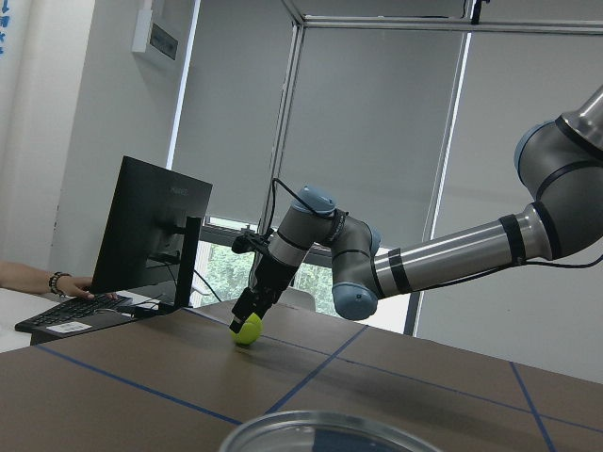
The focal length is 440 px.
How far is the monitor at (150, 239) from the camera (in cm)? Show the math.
True span ~ 31.3 cm
Edges: (141, 288), (165, 170)
Apparent span = sqrt((165 - 141)**2 + (288 - 170)**2) = 120 px
Depth = focal length * true span / apparent span = 440 * 31.3 / 120 = 114.8 cm
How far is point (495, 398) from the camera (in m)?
0.854
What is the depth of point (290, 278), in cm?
85.7
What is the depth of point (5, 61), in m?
2.010
